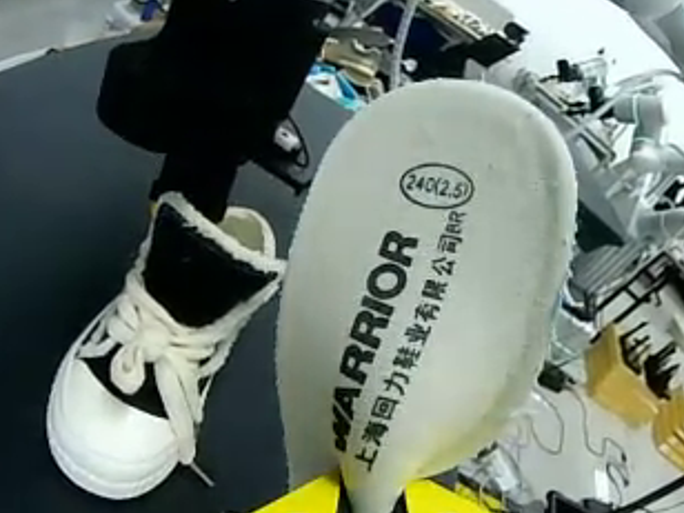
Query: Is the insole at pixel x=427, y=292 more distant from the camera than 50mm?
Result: Yes
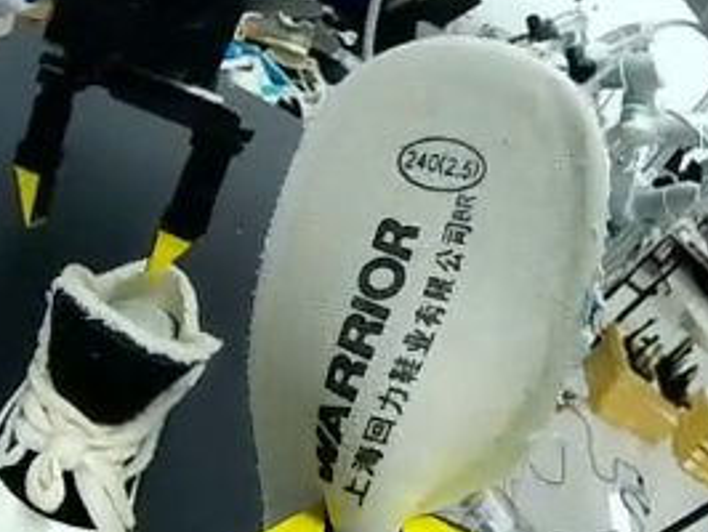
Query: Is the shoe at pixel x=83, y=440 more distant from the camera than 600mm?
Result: No
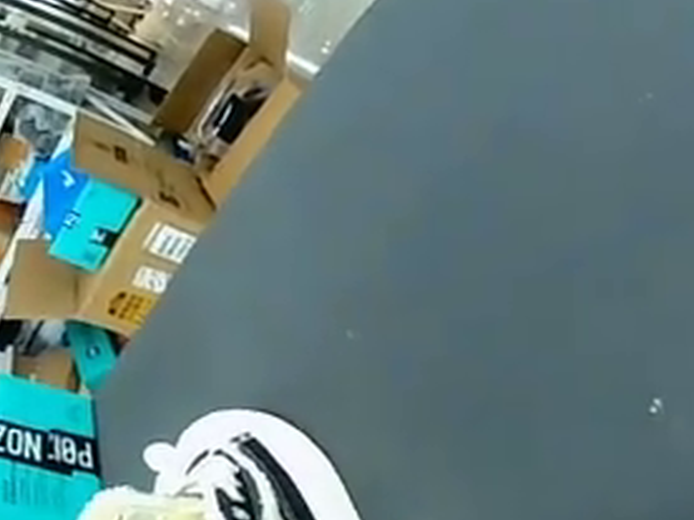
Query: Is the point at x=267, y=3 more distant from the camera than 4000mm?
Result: No
